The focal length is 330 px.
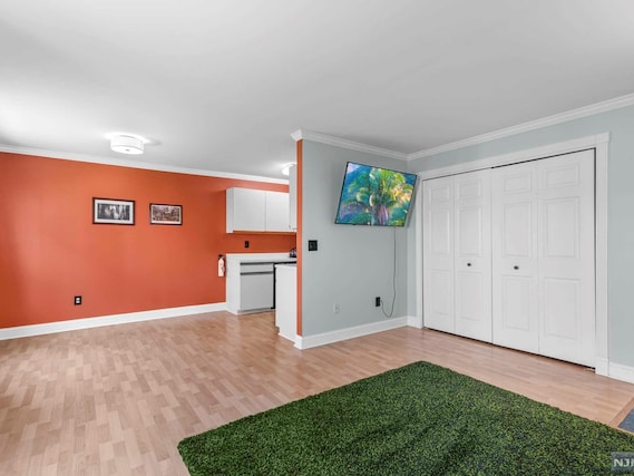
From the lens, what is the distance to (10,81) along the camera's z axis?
8.04 ft

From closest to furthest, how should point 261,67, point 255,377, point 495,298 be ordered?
point 261,67
point 255,377
point 495,298

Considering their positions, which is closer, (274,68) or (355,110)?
(274,68)

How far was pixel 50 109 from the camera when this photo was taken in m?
2.99

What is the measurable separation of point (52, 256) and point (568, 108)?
6.24m

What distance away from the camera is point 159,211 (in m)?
5.20

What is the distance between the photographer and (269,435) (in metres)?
2.02

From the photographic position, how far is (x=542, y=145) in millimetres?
3496

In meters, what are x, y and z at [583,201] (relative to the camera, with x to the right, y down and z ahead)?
(2.51, -0.35, 3.20)

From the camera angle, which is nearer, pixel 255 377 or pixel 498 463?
pixel 498 463

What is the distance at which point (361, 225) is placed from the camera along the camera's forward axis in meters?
4.34

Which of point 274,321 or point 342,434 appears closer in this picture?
point 342,434

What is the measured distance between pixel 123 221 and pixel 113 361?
235 cm

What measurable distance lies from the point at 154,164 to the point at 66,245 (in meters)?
1.70

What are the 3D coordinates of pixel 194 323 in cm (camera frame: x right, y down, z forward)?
(-183, 128, 484)

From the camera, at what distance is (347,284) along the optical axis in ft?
13.7

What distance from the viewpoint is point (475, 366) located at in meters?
3.25

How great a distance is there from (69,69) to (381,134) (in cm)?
299

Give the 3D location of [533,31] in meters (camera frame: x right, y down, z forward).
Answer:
(1.28, -1.22, 2.00)

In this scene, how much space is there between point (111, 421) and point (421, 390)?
2276mm

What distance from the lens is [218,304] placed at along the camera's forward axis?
578 cm

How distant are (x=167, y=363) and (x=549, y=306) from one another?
3.90m

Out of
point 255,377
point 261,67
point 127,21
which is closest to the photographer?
point 127,21
